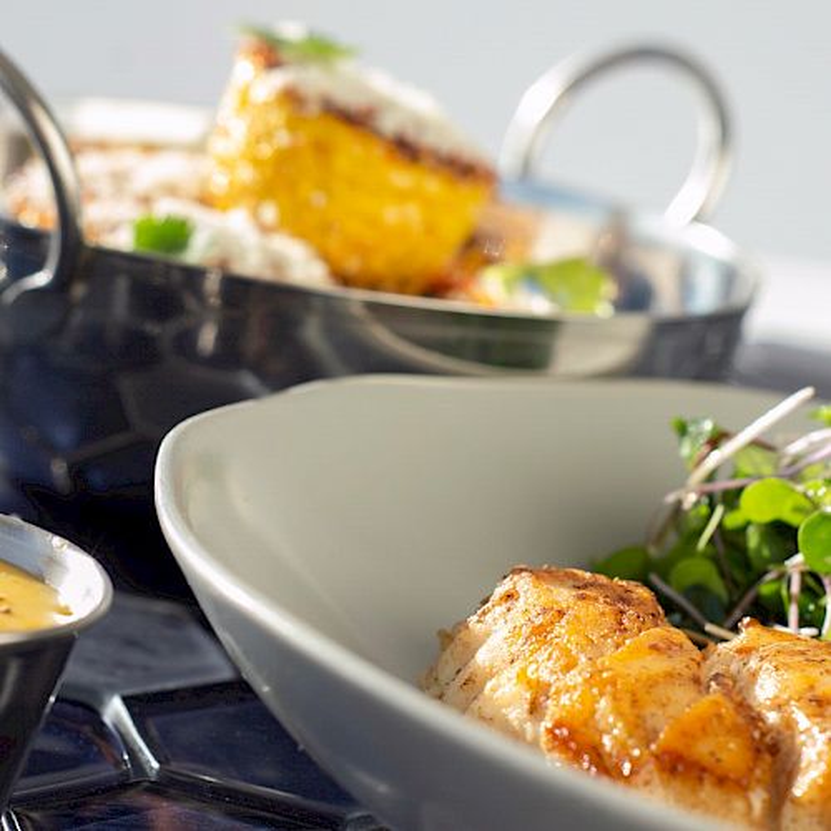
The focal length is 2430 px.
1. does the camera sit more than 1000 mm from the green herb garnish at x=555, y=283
No
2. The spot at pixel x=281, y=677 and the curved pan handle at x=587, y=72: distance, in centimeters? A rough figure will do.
32 cm
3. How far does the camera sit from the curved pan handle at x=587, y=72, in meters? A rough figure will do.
0.62 m
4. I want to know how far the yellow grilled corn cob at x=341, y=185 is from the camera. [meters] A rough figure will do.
0.53 m
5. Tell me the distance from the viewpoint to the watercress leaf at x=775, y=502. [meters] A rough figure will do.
0.43 m
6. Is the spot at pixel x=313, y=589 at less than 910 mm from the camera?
Yes
